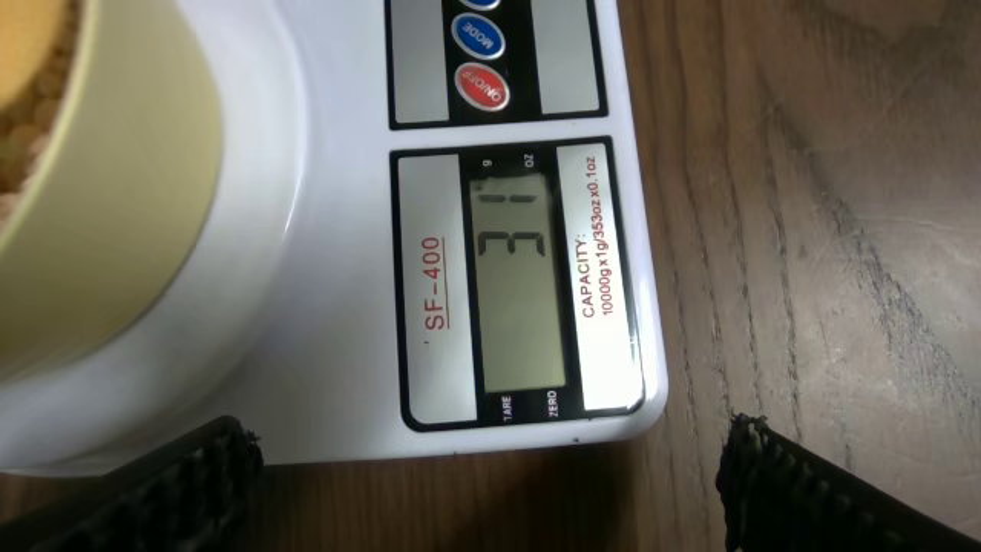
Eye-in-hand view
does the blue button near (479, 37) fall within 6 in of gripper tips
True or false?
true
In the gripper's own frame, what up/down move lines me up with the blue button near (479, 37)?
up by 2.8 in
